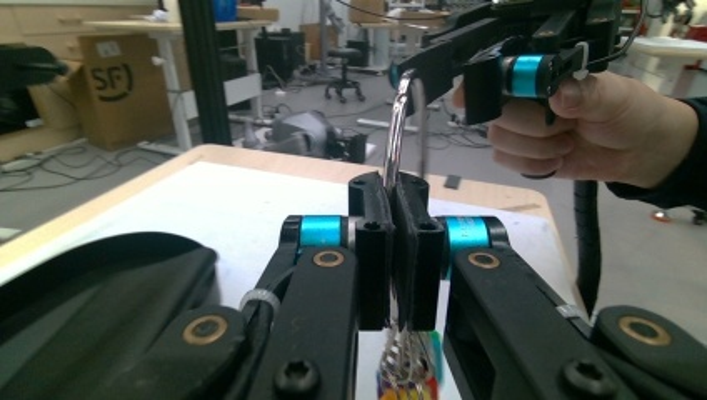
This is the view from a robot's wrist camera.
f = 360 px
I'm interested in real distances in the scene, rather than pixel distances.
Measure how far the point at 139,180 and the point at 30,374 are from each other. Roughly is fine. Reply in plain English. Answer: A string stretched from the point at 139,180 to the point at 30,374 would measure 14 inches.
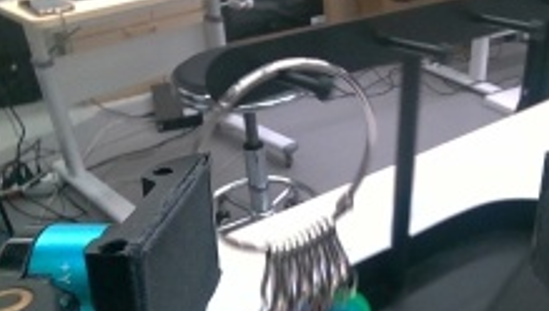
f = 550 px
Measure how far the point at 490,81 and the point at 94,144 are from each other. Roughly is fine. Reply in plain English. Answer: A string stretched from the point at 490,81 to the point at 94,144 would measure 64 inches.
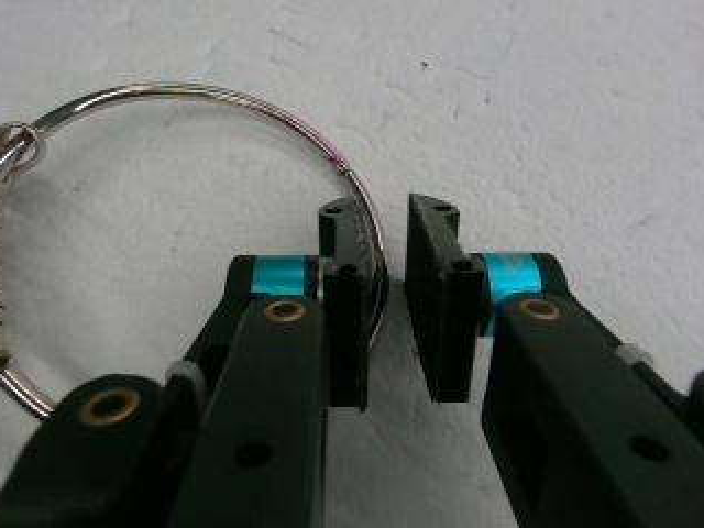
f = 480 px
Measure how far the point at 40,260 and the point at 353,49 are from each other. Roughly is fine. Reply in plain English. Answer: A string stretched from the point at 40,260 to the point at 353,49 would measure 4 inches.
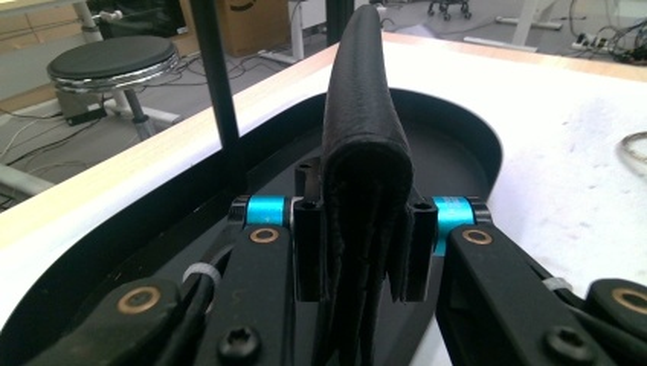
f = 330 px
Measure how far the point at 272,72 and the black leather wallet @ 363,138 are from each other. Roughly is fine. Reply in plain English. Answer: A string stretched from the point at 272,72 to the black leather wallet @ 363,138 would measure 84 inches.
